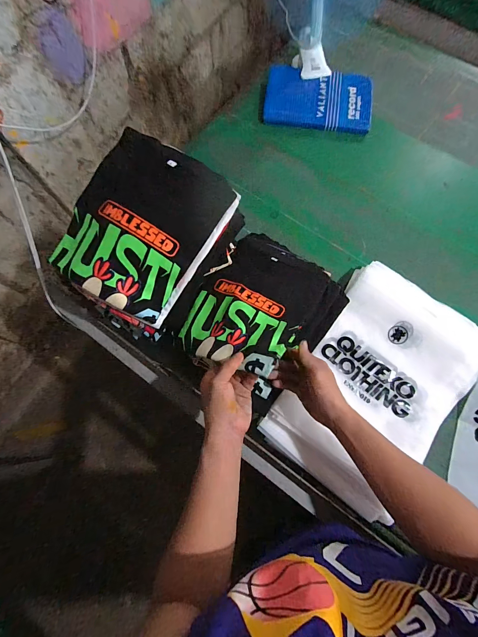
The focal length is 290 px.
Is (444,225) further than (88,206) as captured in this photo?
Yes

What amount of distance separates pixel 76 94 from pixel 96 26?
24.9cm

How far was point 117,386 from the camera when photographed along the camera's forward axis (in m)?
1.567

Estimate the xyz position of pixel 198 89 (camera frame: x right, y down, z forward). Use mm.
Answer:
(-236, -1380, 1770)

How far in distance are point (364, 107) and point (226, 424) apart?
885 millimetres

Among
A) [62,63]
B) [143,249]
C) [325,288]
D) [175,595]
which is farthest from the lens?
[62,63]

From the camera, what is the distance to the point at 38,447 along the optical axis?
1453 millimetres

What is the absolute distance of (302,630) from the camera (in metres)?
0.217

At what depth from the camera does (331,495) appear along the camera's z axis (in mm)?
509

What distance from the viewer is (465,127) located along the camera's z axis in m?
0.776

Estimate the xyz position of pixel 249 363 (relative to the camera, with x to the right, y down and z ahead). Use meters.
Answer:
(0.017, 0.066, 0.420)

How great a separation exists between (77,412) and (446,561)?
5.292 feet

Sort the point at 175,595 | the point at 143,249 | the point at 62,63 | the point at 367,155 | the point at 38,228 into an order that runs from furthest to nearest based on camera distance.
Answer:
the point at 38,228 → the point at 62,63 → the point at 367,155 → the point at 143,249 → the point at 175,595

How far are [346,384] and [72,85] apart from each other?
4.731 ft

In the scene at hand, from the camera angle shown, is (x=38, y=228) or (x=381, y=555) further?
(x=38, y=228)

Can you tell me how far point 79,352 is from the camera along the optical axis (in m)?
1.602

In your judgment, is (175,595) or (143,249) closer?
(175,595)

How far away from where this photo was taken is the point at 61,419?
4.932ft

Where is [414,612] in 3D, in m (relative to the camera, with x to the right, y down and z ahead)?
(0.160, 0.266, 0.253)

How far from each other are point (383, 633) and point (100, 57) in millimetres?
1765

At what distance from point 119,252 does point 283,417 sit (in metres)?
0.399

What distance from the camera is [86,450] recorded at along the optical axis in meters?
1.410

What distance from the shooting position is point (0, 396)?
1.470 meters
